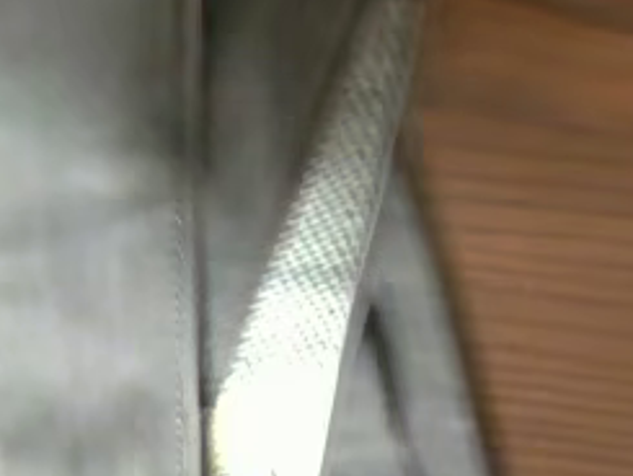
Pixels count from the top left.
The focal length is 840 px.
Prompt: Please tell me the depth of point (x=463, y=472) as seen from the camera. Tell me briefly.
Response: I'd estimate 18.2 centimeters.

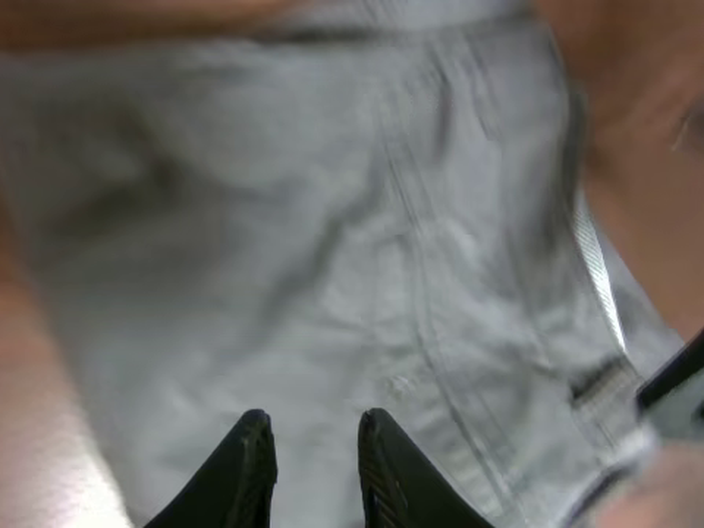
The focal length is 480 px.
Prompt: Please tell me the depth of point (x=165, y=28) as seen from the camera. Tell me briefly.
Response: I'd estimate 17.7 centimeters.

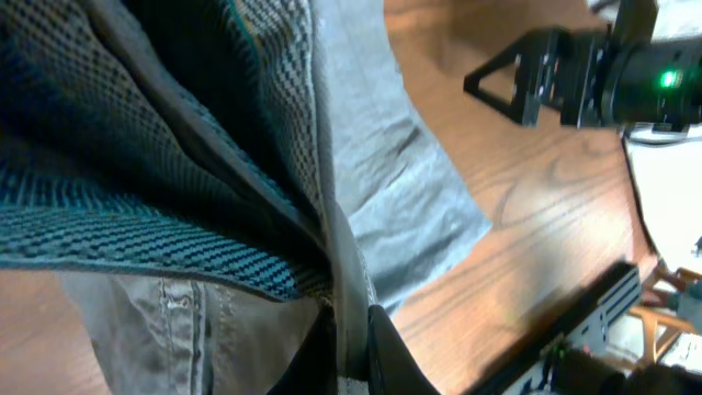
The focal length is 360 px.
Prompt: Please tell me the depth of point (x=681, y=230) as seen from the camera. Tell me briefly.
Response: I'd estimate 53.6 centimeters.

